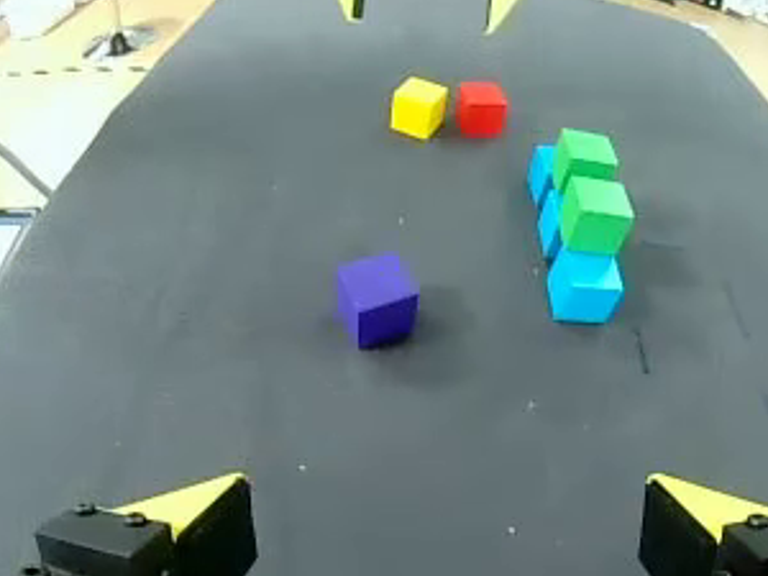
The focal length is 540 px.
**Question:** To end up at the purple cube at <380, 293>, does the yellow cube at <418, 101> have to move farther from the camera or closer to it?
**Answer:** closer

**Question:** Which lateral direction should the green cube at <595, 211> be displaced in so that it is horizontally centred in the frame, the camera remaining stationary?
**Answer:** left

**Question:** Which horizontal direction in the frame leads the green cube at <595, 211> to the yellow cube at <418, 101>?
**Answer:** left

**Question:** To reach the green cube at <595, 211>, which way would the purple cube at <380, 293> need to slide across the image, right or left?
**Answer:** right

